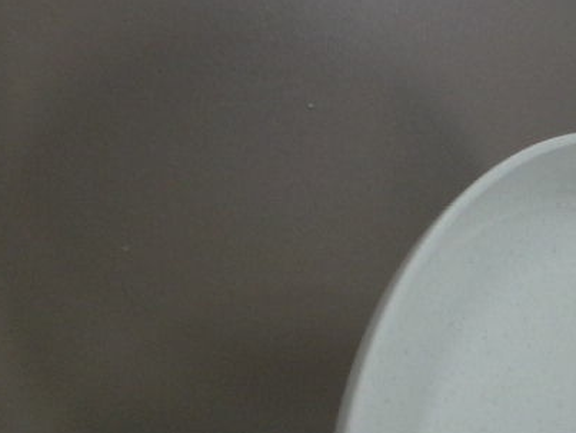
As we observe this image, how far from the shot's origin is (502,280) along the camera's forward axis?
194 millimetres

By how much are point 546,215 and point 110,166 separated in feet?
0.504

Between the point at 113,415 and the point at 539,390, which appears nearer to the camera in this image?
the point at 539,390

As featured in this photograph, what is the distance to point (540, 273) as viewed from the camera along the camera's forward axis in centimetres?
19.8

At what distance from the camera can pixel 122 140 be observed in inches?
9.90

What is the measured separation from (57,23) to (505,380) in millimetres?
197

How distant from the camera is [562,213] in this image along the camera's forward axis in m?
0.199

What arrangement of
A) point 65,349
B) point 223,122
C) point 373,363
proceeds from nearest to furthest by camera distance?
point 373,363 → point 65,349 → point 223,122

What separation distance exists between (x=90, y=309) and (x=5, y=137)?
70mm

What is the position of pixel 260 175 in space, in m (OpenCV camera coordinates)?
(-0.011, -0.017, 0.269)

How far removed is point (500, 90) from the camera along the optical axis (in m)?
0.310

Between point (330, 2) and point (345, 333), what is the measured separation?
0.463 ft

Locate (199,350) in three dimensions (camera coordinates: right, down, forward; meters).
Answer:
(-0.034, 0.051, 0.258)

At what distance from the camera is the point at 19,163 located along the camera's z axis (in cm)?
23.9

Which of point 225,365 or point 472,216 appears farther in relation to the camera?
point 225,365

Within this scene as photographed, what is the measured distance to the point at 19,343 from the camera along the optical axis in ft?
0.777

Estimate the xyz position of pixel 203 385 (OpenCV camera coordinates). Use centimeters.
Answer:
(-3.2, 6.4, 25.8)

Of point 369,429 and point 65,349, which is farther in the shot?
point 65,349

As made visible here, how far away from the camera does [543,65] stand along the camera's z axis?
1.046 ft

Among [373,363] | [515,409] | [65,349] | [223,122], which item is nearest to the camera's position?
[373,363]

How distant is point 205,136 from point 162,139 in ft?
0.056

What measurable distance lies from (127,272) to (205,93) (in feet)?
0.249

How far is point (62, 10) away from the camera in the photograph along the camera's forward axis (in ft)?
0.806
